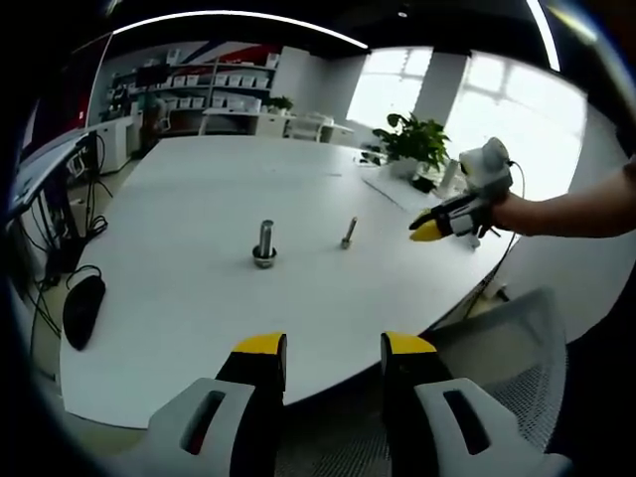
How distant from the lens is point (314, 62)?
12.603 ft

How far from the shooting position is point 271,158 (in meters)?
0.730

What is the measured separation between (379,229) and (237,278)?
33.8cm

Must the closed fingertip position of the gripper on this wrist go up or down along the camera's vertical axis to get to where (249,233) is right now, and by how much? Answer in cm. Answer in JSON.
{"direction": "up", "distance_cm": 6.6}

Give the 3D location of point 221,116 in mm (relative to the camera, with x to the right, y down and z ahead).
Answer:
(-2567, -2922, 3787)

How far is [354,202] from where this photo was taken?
1.887 ft

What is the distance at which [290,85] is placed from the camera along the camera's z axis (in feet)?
13.073

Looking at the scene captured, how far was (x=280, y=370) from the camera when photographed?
77mm

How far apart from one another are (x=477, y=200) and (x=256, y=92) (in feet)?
17.234

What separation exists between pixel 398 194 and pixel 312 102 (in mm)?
5100

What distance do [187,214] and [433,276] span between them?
20.03 inches

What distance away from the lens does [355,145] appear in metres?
3.620

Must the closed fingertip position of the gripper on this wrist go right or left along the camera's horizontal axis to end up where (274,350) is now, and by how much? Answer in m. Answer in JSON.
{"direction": "left", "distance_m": 0.023}

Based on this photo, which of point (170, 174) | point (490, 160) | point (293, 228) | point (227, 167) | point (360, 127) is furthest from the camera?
point (360, 127)

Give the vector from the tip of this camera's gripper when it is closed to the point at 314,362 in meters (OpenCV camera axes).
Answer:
(-0.015, 0.081, 0.078)

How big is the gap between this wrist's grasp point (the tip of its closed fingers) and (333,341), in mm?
125

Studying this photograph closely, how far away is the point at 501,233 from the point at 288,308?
1224mm

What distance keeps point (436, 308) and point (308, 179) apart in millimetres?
510

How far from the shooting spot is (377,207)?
0.594m

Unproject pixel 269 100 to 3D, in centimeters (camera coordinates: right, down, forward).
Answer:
(-97.8, -225.3, 271.3)

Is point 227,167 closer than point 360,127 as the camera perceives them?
Yes

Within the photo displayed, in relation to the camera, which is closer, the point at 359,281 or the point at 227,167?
the point at 359,281

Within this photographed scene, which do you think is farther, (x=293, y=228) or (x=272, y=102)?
(x=272, y=102)

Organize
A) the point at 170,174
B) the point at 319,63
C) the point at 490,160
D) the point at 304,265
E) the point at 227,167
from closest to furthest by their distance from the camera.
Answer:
the point at 490,160, the point at 304,265, the point at 170,174, the point at 227,167, the point at 319,63

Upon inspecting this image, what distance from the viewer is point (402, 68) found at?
2527mm

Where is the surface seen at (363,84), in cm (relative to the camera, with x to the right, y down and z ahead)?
(64.6, -314.0, 332.4)

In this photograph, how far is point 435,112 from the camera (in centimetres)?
228.1
